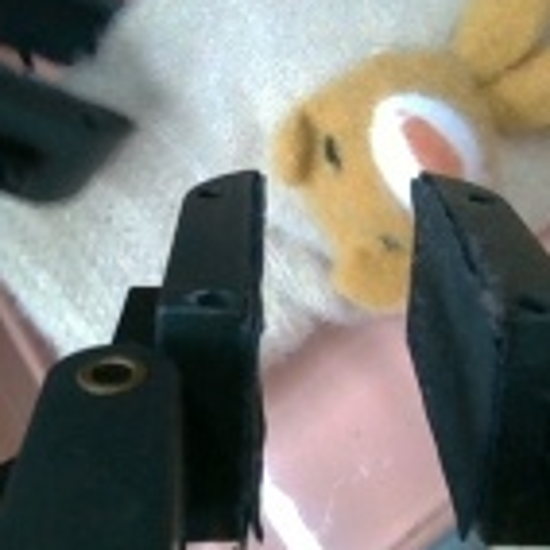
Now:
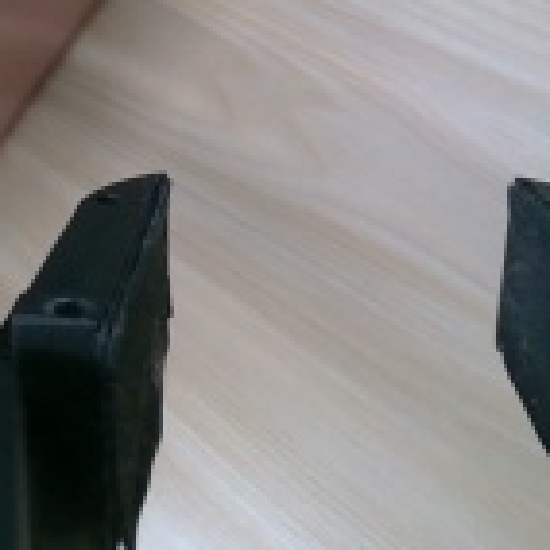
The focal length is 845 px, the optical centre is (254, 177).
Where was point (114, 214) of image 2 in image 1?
on the gripper
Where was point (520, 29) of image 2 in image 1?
out of view
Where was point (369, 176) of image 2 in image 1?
out of view
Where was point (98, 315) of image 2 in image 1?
on the gripper
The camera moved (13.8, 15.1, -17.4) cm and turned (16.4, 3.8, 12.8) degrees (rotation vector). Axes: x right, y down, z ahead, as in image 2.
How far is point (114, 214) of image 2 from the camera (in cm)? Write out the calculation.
Match in image 1: it moves with the camera, so can't triangulate
Estimated depth ≈ 9.0 cm
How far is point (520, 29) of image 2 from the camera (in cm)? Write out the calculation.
Match in image 1: out of view, so can't triangulate
Estimated depth ≈ 26.3 cm
